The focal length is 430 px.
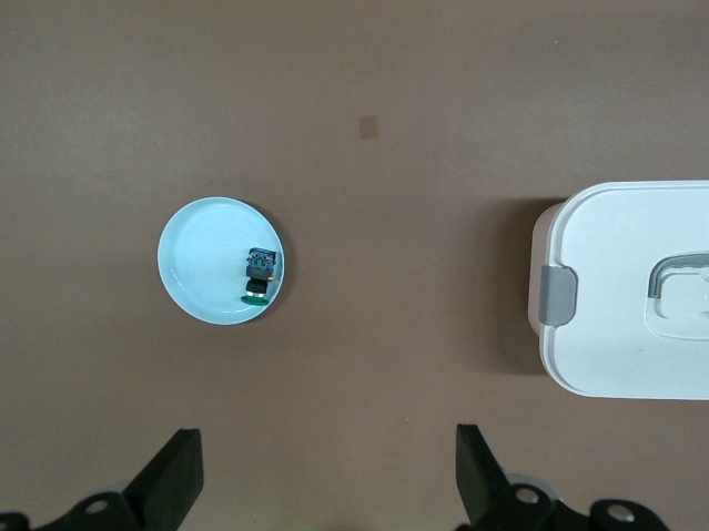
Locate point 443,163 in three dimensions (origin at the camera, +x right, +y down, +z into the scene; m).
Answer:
(0.121, -0.139, 0.588)

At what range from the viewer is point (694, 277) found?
44.5 centimetres

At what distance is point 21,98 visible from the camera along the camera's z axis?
608 mm

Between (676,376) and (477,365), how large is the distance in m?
0.241

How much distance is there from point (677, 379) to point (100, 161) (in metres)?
0.785

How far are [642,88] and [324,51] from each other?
421 mm

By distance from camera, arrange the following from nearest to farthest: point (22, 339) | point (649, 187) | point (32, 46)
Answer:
point (649, 187), point (32, 46), point (22, 339)

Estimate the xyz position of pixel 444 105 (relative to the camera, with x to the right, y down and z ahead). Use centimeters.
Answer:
(12.0, -21.4, 57.6)

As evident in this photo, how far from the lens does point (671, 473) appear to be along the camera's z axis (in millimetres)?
639

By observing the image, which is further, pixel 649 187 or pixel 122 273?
pixel 122 273

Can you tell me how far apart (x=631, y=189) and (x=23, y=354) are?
34.10 inches

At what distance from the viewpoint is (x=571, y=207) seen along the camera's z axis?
1.467ft

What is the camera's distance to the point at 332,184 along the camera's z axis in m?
0.601

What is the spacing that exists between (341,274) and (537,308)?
0.878 ft

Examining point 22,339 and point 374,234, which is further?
point 22,339

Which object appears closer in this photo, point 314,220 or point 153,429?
point 314,220

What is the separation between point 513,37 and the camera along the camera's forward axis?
55.7cm

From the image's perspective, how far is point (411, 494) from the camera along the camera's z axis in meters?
0.672

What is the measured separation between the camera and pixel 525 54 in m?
0.559

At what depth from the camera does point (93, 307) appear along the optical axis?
2.144 feet

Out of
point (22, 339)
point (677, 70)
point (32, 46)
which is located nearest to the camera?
point (677, 70)

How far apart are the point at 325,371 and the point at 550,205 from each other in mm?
401

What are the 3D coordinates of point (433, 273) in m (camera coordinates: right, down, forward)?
(0.112, 0.011, 0.613)
